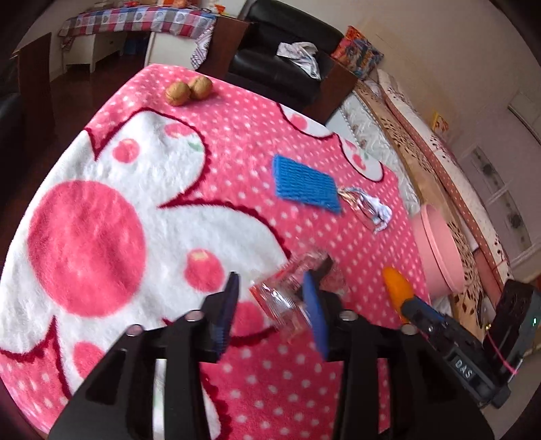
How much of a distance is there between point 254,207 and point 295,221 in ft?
0.141

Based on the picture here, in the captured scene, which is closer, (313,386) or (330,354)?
(330,354)

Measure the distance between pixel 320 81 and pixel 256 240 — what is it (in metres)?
1.268

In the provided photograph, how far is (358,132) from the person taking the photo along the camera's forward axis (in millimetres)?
958

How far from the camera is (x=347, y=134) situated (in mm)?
1049

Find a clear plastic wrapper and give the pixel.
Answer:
[287,298]

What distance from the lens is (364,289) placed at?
8.01 inches

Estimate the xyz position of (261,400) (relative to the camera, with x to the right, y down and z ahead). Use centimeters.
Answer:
(-0.7, 12.2, 10.5)

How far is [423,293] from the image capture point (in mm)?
244

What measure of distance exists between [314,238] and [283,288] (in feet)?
0.251

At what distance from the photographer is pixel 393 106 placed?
1005 mm

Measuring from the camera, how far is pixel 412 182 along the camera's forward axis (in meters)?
0.613

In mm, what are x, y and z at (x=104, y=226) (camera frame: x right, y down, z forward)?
(-122, 2, 116)

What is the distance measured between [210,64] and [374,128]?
97.1 centimetres

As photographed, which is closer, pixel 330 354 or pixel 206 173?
pixel 330 354

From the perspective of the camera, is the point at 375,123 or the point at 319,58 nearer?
the point at 375,123

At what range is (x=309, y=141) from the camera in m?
0.297

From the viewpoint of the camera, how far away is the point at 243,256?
0.529 ft
